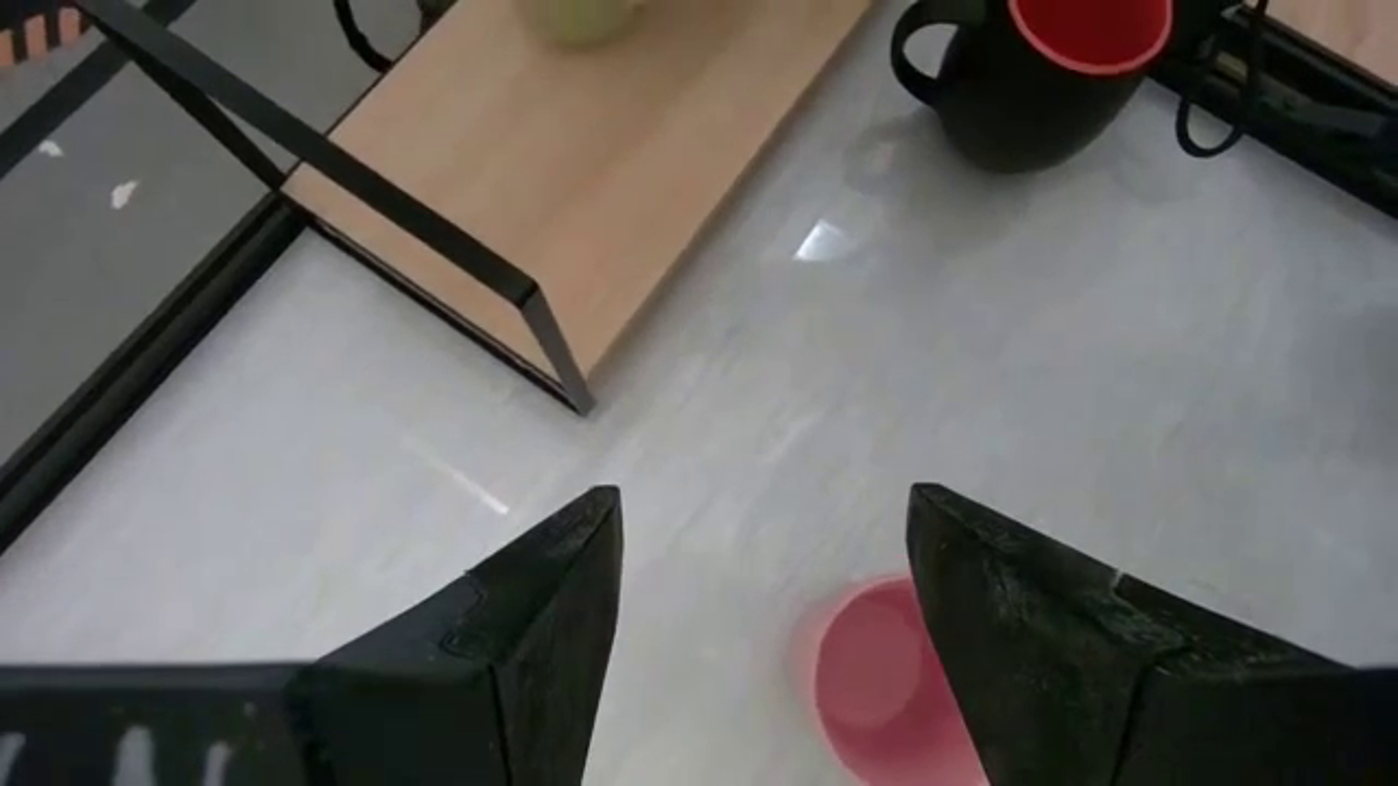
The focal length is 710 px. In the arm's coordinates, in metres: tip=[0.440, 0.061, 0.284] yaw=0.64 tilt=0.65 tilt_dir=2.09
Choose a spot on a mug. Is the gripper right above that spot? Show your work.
Mug: pixel (1045, 62)
Where the gripper would land: (678, 586)
Gap right in the image ≈ 0.174 m
Gap up in the image ≈ 0.249 m
Image right, in the arm's axes = (cos(yaw), sin(yaw)) = (cos(0.64), sin(0.64)) = (0.802, 0.597)
Image up, in the arm's axes = (-sin(yaw), cos(yaw)) = (-0.597, 0.802)
Move = gap right × image right + gap up × image up = 0.174 × (0.802, 0.597) + 0.249 × (-0.597, 0.802) = (-0.009, 0.304) m
Target = tip + move = (0.440, 0.061) + (-0.009, 0.304) = (0.431, 0.365) m
Distance to move = √((-0.009)² + 0.304²) = 0.304 m
Lined up (within 0.02 m)? 0.304 ≥ 0.02, so no
